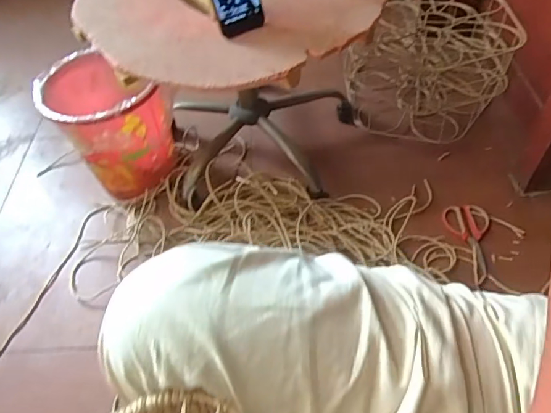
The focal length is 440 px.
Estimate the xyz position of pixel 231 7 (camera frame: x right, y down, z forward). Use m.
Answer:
(-0.066, -0.296, 0.651)

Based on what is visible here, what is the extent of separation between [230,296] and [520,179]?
0.867 meters

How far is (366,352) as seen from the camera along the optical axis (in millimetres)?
281

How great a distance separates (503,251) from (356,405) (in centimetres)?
70.7

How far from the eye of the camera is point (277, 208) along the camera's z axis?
3.013 ft

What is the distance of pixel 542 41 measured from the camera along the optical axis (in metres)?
0.873

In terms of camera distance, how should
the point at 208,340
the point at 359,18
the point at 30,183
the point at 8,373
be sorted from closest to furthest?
the point at 208,340 → the point at 359,18 → the point at 8,373 → the point at 30,183

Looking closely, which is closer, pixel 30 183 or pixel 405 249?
pixel 405 249

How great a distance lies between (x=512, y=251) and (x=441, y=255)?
138 mm

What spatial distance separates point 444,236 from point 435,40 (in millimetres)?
529

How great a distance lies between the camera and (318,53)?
2.133 feet

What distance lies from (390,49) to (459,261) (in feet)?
1.972

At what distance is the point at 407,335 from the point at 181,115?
0.953 metres

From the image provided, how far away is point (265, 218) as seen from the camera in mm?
890

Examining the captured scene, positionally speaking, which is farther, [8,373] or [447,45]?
[447,45]

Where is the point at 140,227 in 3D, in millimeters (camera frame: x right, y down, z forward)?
(-282, 43, 912)

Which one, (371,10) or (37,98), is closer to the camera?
(371,10)

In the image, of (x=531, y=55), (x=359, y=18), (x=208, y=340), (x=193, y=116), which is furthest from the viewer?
(x=193, y=116)

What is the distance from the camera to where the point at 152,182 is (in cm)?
97.0

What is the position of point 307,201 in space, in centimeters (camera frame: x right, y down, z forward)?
(6.9, -1.1, 93.4)

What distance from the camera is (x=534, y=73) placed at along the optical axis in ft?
2.951

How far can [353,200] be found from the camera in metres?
0.954

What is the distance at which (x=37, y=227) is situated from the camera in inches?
37.76
